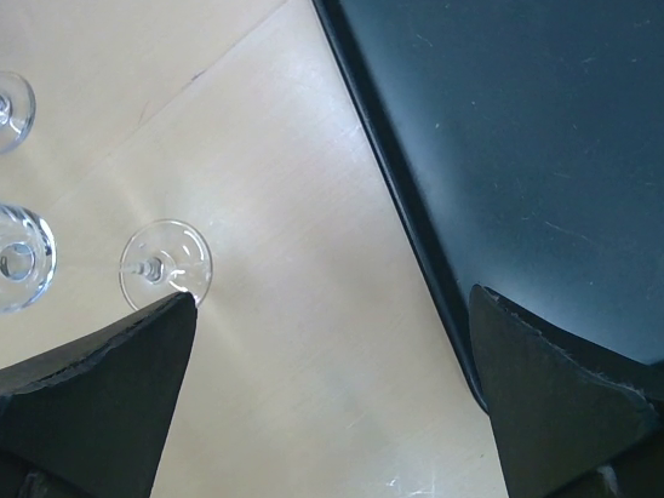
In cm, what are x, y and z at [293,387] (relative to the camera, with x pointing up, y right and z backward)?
(-8.6, -2.3, -30.0)

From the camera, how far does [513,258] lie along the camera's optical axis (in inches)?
10.78

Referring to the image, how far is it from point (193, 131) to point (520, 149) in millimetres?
215

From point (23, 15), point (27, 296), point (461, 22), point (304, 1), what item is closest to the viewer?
point (27, 296)

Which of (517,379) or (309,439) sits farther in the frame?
(309,439)

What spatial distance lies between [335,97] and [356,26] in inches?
1.95

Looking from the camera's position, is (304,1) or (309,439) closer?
(309,439)

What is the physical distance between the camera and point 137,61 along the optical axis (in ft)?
1.142

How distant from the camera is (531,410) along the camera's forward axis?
9.8cm

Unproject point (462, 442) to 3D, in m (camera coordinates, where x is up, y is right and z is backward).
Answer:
(-0.111, 0.075, -0.273)

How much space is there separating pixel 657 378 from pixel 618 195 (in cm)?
22.1

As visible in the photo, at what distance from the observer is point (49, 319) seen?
348 millimetres

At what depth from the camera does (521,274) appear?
0.272 m

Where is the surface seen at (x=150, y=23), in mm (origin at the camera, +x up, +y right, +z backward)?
(165, -132, -348)

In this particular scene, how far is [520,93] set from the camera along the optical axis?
280 mm

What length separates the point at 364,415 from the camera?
0.944ft

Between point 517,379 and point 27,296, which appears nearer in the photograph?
point 517,379

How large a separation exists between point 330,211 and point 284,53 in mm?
113

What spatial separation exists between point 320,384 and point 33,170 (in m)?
0.268

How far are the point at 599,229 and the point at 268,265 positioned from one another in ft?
0.651

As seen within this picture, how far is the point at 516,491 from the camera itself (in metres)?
0.108

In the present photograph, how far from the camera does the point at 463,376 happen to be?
10.85 inches

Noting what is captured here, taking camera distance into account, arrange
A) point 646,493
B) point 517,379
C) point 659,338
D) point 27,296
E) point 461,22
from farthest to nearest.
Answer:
point 461,22
point 659,338
point 27,296
point 517,379
point 646,493
